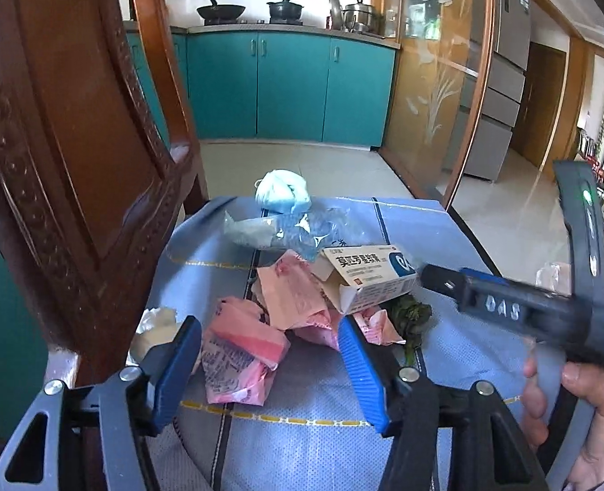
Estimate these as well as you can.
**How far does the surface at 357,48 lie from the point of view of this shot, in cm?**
About 130.1 centimetres.

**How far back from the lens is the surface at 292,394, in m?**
About 0.190 metres.

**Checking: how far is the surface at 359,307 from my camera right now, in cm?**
About 19.5 centimetres.

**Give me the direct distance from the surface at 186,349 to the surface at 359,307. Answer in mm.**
About 134 millimetres.

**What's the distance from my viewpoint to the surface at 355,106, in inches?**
About 61.1 inches.

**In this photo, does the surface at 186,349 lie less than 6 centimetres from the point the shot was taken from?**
No.

